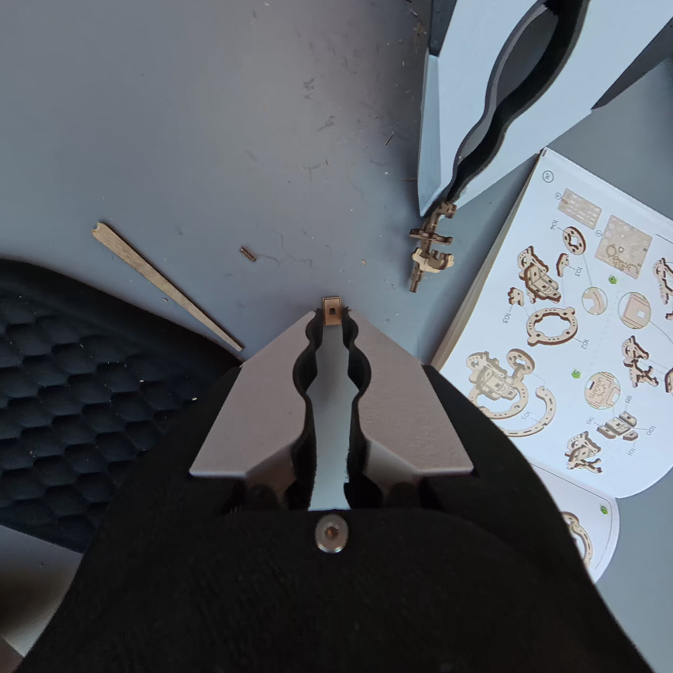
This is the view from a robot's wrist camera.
In this photo, of the surface at (124, 214) and the surface at (552, 94), the one closer to the camera is the surface at (552, 94).
The range offset of the surface at (426, 5) beyond the surface at (246, 460) is 77mm.
The surface at (221, 364) sits 143mm from the camera.
From the lens, the surface at (484, 613) is about 41mm away.
distance from the surface at (484, 613) to the surface at (552, 94) is roughly 143mm
Measured from the camera, the surface at (496, 472) is 64mm away.
A string stretched from the surface at (496, 472) to the surface at (124, 214) would measure 193mm.
